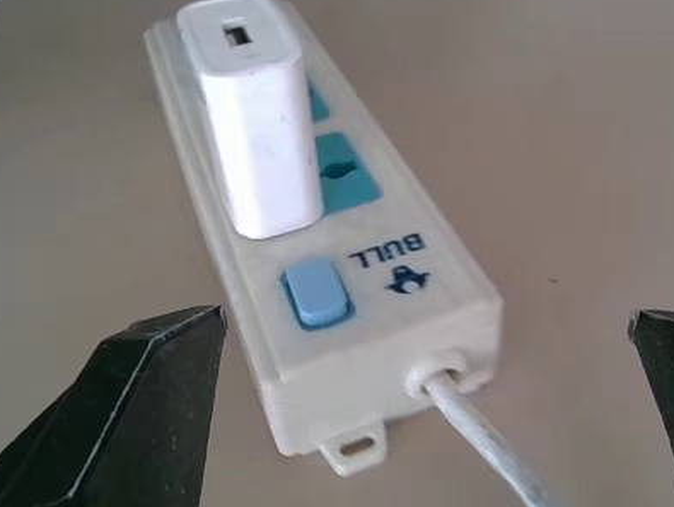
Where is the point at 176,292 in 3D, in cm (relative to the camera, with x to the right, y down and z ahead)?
(-5.0, 1.2, 21.7)

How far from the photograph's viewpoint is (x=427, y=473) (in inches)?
6.66

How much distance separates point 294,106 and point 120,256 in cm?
9.9

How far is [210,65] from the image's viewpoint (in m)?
0.15

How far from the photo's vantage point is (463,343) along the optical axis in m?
0.17

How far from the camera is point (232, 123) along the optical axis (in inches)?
6.16

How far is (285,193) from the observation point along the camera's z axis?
17.3cm

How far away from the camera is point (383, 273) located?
0.17 m

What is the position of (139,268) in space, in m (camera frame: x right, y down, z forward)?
(-0.064, 0.005, 0.224)

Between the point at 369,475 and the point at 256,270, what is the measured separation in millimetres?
60

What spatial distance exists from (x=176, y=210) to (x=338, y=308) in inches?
4.05

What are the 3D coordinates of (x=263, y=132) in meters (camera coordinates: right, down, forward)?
(-0.017, -0.028, 0.160)

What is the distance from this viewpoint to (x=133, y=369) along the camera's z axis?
7.3 centimetres

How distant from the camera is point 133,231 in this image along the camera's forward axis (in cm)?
23.6

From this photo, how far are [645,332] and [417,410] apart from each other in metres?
0.09

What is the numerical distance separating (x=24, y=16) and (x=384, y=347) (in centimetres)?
28.9

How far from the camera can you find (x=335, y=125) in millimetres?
218

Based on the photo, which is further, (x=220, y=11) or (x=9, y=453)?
(x=220, y=11)
